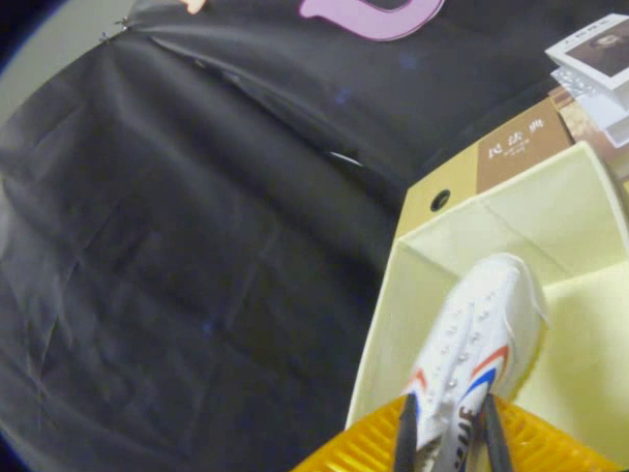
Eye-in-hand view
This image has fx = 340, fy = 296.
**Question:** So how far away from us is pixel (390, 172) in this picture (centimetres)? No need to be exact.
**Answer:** roughly 103cm

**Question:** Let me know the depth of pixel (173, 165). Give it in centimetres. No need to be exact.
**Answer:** roughly 83cm

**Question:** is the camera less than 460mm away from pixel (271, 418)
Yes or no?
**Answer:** no

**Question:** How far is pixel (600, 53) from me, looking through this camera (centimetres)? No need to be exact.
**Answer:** roughly 27cm

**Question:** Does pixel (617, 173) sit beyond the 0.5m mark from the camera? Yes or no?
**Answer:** no

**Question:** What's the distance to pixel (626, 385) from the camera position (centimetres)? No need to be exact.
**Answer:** roughly 15cm

